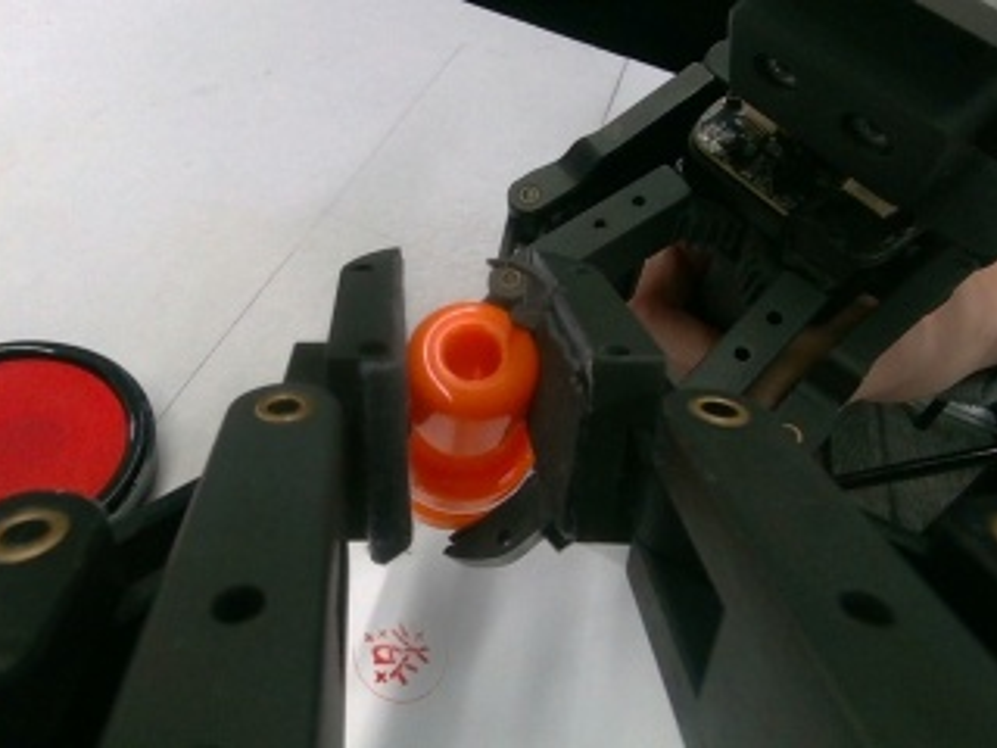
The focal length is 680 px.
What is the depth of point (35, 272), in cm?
22.3
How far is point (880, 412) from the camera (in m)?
1.222
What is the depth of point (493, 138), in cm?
33.3
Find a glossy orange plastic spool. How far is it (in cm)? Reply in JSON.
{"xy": [468, 350], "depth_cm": 10.3}
